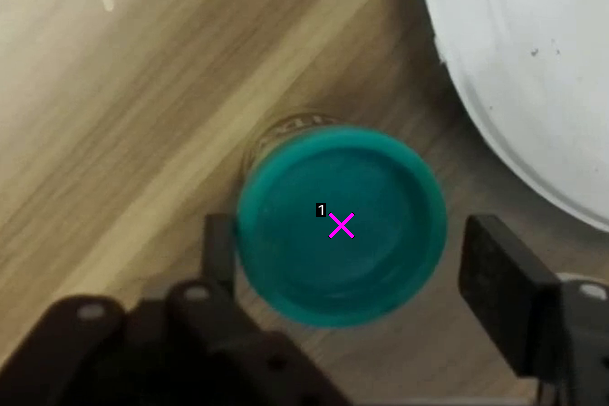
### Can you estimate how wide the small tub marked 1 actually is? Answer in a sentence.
It's about 5.1 centimetres across.

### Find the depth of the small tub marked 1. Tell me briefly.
Maybe 16.2 centimetres.

